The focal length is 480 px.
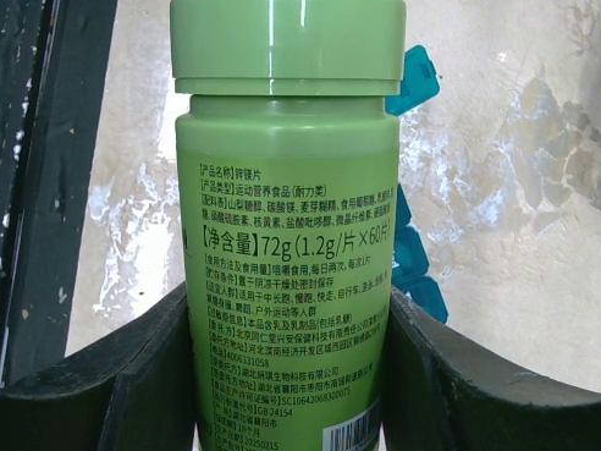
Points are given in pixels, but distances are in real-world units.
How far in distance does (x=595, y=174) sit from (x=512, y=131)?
59mm

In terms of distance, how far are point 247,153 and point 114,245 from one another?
213mm

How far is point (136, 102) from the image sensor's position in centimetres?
28.5

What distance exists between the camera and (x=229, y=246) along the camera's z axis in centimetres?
9.4

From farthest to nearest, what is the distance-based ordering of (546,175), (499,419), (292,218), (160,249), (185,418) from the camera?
(546,175) > (160,249) > (185,418) > (292,218) > (499,419)

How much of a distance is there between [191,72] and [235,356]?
5.7cm

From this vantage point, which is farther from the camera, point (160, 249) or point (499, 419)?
point (160, 249)

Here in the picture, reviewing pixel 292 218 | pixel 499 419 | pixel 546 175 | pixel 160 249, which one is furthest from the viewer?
pixel 546 175

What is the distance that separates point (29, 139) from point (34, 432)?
274 millimetres

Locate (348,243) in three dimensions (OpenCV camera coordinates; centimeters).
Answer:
(0.9, 0.4, 9.5)

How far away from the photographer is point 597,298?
11.49 inches

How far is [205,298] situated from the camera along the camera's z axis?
10.1 cm

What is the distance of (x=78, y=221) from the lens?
291mm

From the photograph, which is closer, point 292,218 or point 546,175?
point 292,218

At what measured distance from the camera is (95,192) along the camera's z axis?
277mm

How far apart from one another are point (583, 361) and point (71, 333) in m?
0.301

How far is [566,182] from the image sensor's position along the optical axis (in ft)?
0.980

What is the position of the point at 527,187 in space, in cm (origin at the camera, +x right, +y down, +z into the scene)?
(13.9, -2.3, 29.6)

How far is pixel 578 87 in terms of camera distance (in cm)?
30.7

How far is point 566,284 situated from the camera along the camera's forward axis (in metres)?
0.291

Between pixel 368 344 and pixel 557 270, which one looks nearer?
pixel 368 344

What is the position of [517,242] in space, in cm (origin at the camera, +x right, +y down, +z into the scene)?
(13.2, 1.0, 29.2)
